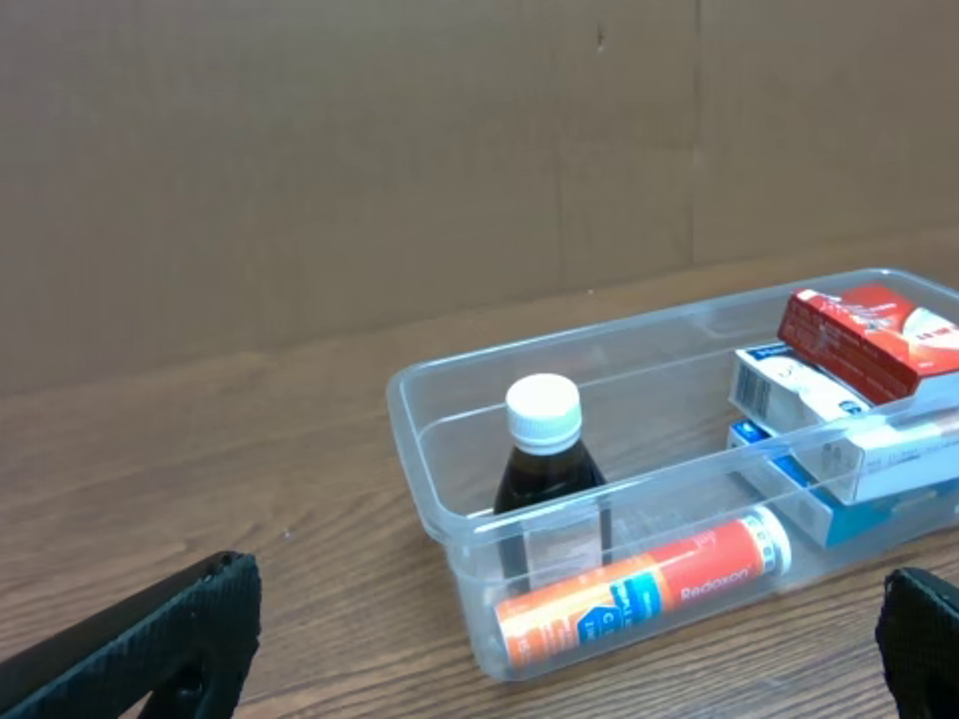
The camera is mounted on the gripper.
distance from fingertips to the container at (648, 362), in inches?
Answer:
Close to 11.1 in.
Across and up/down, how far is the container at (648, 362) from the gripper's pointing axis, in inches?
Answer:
The alignment correction needed for the container at (648, 362) in the gripper's frame is 1.8 in to the right and 3.6 in down.
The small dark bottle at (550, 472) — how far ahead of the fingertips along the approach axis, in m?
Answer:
0.148 m ahead.
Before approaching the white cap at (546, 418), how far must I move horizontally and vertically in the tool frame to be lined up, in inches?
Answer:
In the gripper's own frame, pointing the fingers straight at the white cap at (546, 418) calls for a shift of 0.3 in to the left and 2.3 in down.
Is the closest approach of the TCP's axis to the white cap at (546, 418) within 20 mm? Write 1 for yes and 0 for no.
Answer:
0
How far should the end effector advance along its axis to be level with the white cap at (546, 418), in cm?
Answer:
Close to 14.7 cm.
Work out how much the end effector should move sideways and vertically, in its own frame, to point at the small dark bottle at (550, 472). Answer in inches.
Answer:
Move 0.3 in to the left and 3.3 in down.
